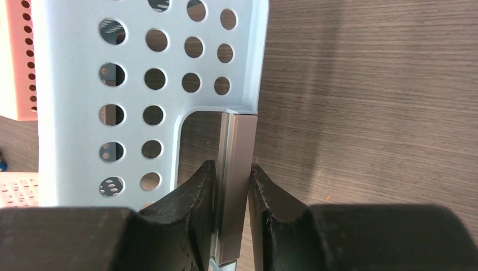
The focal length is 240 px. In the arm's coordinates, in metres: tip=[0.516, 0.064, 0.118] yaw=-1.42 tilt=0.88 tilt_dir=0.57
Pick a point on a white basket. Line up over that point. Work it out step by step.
White basket: pixel (74, 51)
Spot straight below the gripper: (279, 148)
Offset right in the picture ≈ -0.045 m
Offset up in the picture ≈ 0.061 m
Picture right, in the arm's axes = (cos(yaw), sin(yaw)) = (cos(-1.42), sin(-1.42)) = (0.150, -0.989)
Picture up, in the arm's axes = (-sin(yaw), cos(yaw)) = (0.989, 0.150)
Move = offset right × picture right + offset up × picture up = -0.045 × (0.150, -0.989) + 0.061 × (0.989, 0.150) = (0.054, 0.054) m
Goal = tip + move = (0.516, 0.064) + (0.054, 0.054) = (0.570, 0.118) m
Length of the move = √(0.054² + 0.054²) = 0.076 m
Lined up before moving (within 0.02 m)? 0.076 ≥ 0.02, so no
